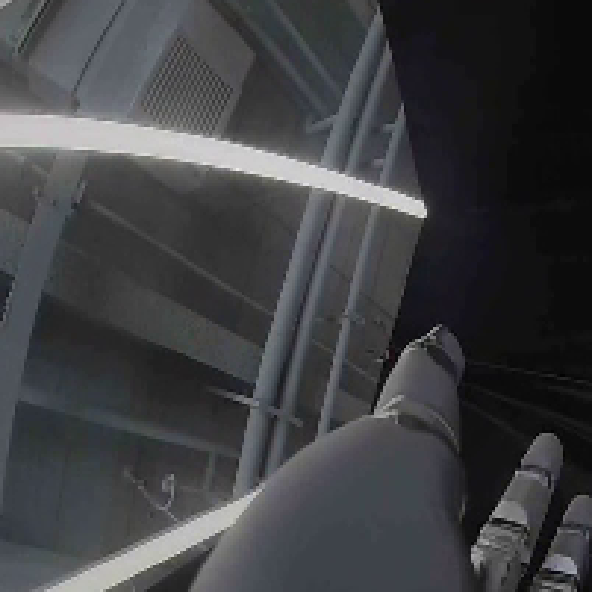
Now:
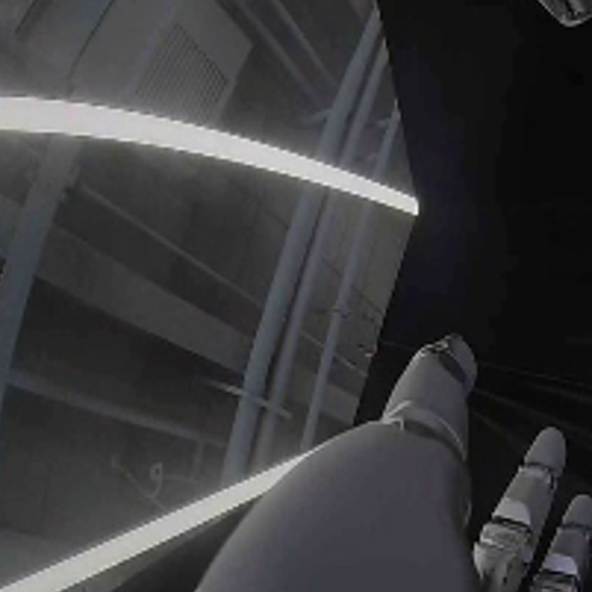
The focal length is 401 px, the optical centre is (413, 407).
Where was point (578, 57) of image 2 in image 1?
[588, 51]
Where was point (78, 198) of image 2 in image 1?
[85, 214]
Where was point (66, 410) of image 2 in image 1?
[77, 425]
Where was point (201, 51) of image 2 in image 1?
[205, 63]
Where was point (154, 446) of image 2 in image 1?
[166, 458]
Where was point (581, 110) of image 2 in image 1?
[589, 106]
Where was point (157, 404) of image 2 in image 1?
[169, 417]
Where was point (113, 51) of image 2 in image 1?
[116, 66]
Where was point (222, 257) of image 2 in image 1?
[230, 268]
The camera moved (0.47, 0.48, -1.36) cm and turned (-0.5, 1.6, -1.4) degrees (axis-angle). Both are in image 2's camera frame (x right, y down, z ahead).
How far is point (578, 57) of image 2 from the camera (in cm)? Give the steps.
In image 1: (588, 51)
Lens distortion: too large to triangulate
Depth: about 97.2 cm
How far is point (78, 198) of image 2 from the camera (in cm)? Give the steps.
In image 1: (85, 214)
Lens distortion: too large to triangulate
Depth: about 155.1 cm
